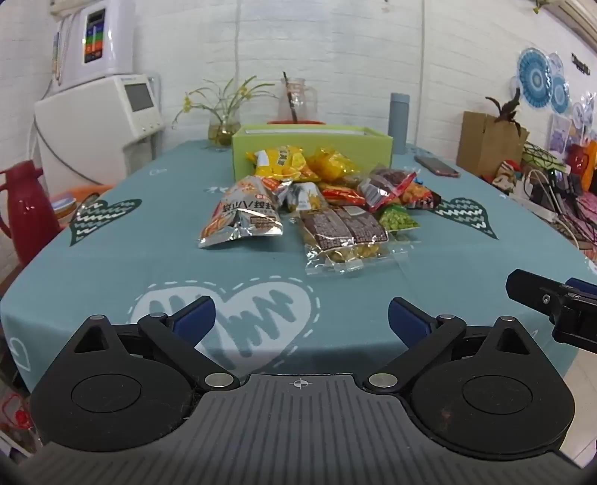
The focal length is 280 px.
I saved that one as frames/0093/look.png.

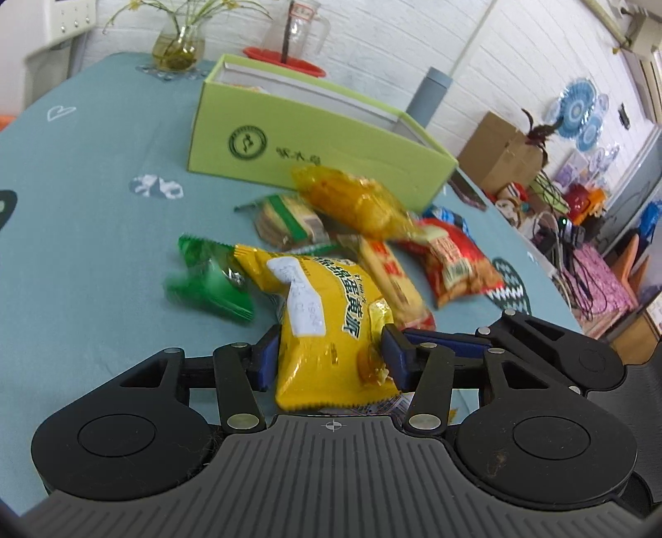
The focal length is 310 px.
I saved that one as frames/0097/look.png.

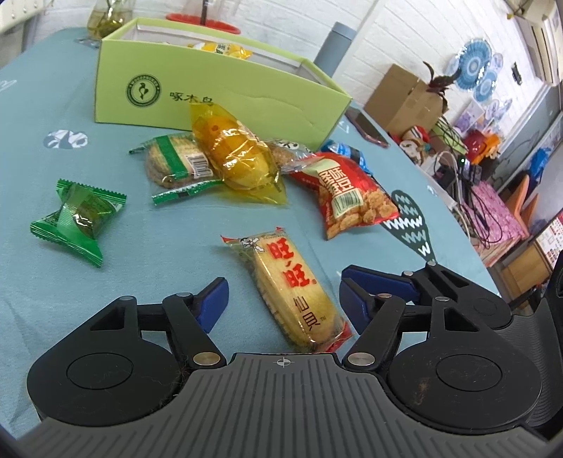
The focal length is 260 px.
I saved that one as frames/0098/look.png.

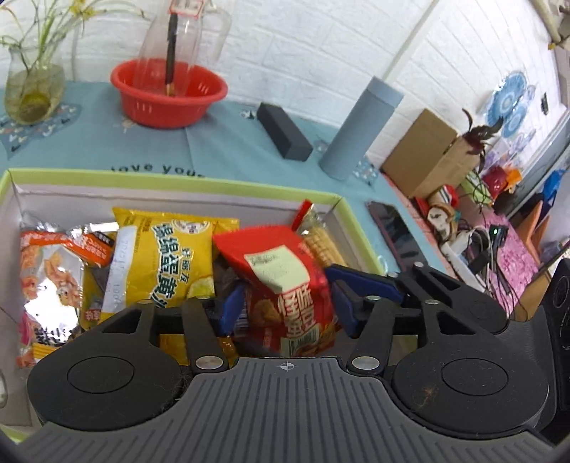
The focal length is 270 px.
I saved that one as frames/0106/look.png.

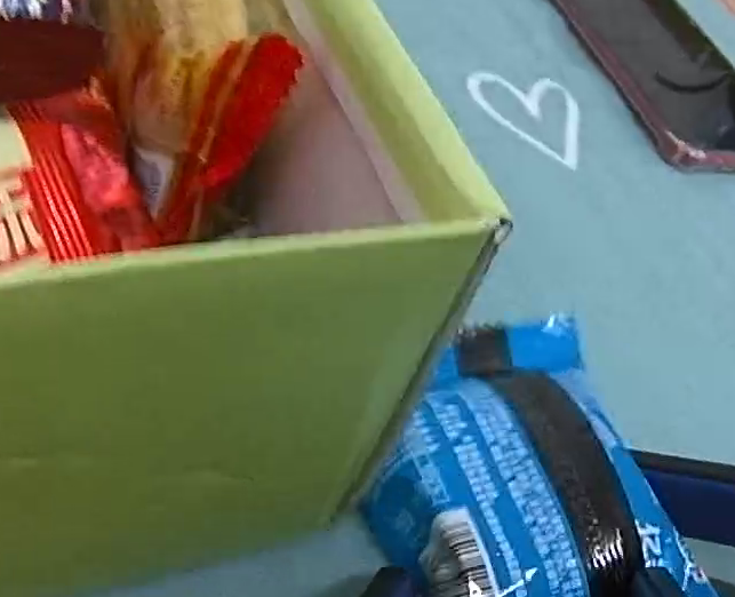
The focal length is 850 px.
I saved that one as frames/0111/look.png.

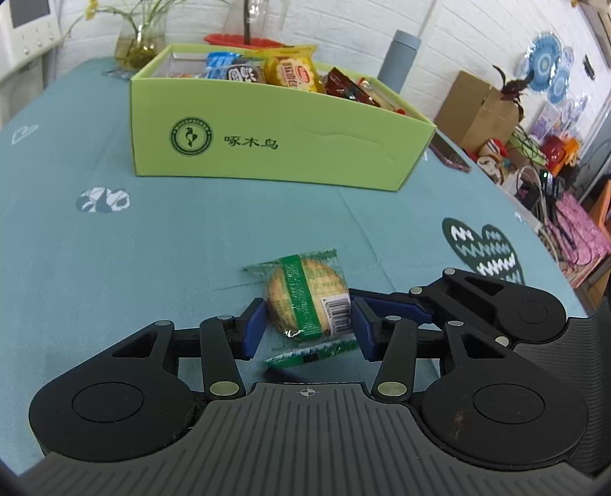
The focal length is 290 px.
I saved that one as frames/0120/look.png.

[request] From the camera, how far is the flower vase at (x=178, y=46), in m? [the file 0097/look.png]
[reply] 0.421 metres
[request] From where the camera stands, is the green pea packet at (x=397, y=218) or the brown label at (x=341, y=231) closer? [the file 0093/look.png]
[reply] the brown label
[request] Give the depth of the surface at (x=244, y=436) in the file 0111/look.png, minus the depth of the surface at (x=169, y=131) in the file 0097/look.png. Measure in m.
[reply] -0.173 metres
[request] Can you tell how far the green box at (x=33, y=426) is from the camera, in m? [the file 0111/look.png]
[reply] 0.102 metres
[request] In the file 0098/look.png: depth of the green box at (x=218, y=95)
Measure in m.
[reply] 0.236 metres
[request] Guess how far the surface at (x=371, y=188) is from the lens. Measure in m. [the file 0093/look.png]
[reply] 0.352 metres
